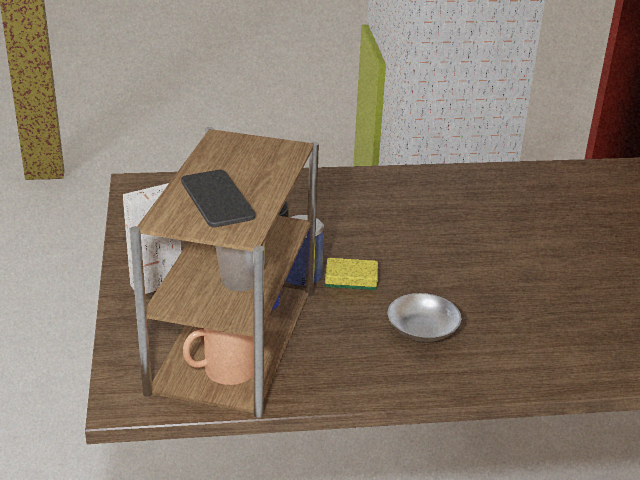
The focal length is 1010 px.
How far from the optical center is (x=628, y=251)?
6.369 ft

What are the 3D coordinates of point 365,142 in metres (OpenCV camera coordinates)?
(0.135, -0.290, 2.999)

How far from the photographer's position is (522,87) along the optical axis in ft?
8.398

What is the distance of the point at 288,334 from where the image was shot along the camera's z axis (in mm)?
1679

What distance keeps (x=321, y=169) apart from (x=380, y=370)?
0.671m

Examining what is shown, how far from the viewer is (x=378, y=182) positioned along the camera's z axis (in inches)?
84.12

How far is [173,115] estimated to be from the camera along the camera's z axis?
385.0 centimetres

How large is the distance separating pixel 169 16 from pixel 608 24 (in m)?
2.096

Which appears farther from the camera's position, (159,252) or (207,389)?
(159,252)

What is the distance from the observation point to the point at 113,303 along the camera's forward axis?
68.74 inches

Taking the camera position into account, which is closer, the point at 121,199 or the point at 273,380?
the point at 273,380

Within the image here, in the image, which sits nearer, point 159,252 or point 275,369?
point 275,369

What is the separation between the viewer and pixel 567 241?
1964 mm

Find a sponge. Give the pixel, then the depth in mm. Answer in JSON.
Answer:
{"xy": [351, 274], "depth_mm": 1800}

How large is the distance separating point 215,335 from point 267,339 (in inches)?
6.38

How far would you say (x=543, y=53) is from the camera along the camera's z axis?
4503 millimetres

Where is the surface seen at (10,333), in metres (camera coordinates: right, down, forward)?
(-0.830, 0.251, 2.703)

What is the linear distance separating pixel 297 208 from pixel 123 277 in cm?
40.2
